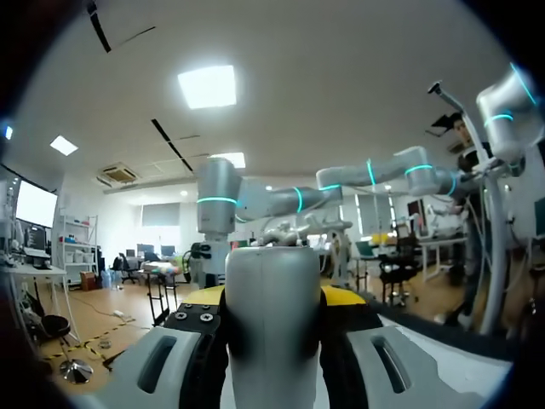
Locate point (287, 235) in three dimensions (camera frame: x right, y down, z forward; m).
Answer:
(0.098, 0.229, 1.661)

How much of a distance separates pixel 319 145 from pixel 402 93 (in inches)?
68.70

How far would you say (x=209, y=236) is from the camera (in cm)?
39.8

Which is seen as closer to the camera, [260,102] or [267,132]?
[260,102]

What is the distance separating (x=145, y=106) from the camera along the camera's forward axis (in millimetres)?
1462

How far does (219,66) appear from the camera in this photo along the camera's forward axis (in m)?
1.241

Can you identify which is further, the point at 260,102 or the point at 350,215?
the point at 350,215

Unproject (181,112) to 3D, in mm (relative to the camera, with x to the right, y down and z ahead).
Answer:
(-1203, -1242, 1807)

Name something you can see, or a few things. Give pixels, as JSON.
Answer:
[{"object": "probe", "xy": [272, 314]}]

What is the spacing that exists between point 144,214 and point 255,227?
3.426 meters

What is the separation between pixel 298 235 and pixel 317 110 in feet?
5.526

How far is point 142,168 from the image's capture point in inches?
114.03

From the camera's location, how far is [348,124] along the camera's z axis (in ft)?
7.847

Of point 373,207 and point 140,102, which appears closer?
point 140,102

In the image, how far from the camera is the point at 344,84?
1.616 metres

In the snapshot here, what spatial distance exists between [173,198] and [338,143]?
14.670 ft

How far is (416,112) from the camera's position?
5.993 feet

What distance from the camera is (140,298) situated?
2.482 m
